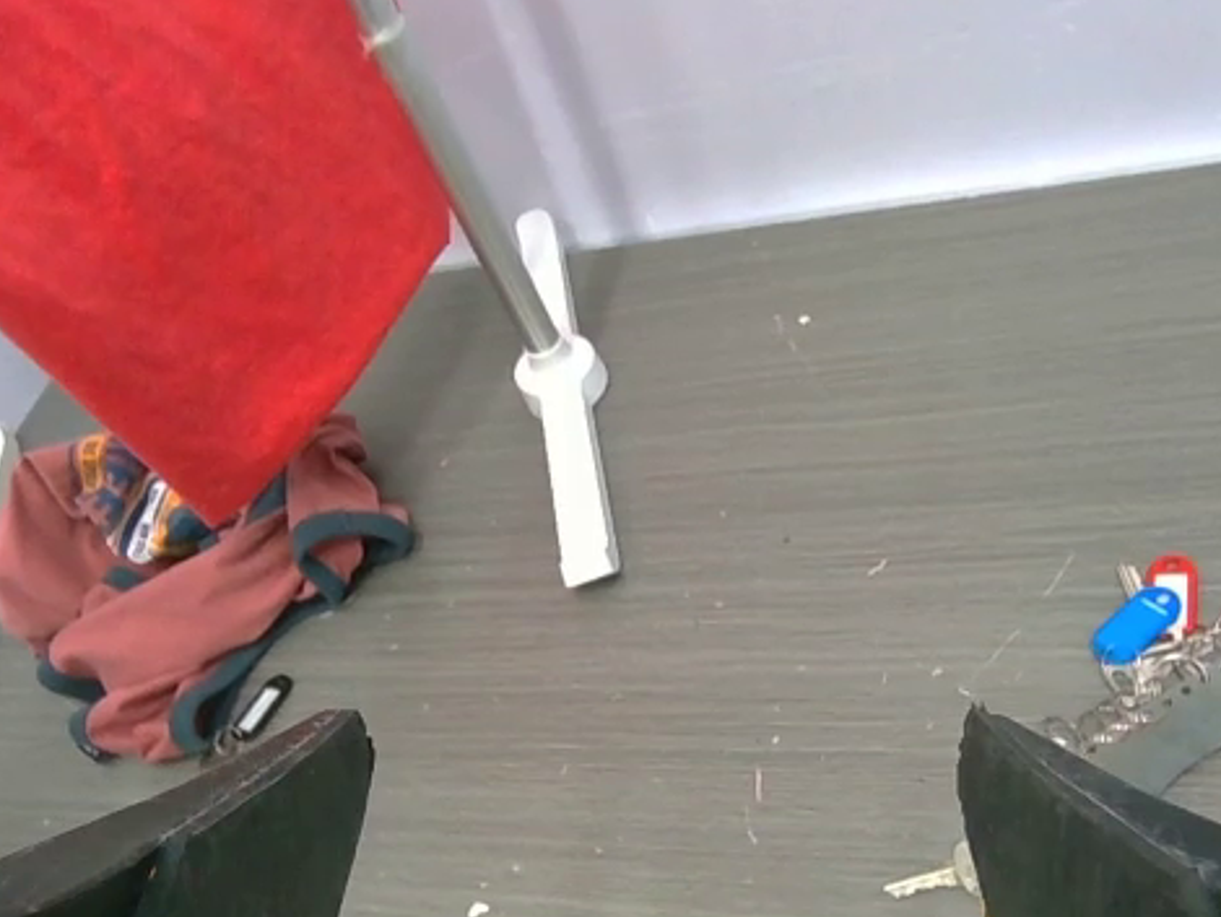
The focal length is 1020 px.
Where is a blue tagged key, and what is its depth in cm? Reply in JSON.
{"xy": [1146, 611], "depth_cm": 48.2}
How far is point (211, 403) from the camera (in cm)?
52.4
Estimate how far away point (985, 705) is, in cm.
48.7
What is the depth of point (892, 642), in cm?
52.2
